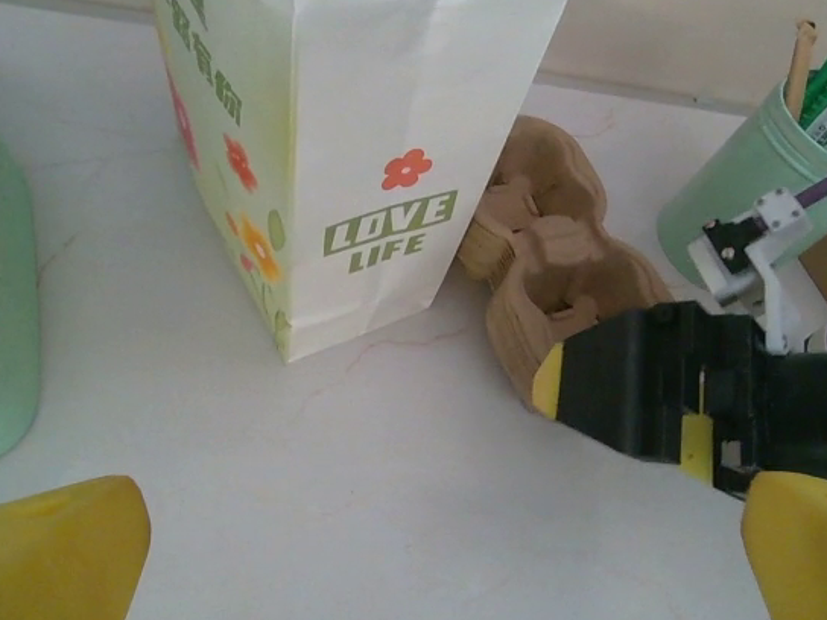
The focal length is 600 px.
Find: distance between gripper tips and the paper bag at (347, 101).
Answer: 15.9 centimeters
Camera distance of the mint-green cup at (769, 154)?
Answer: 40.6 centimeters
How should I move, left or right, to get my gripper in line with the mint-green cup at (769, 154)?
Answer: Right
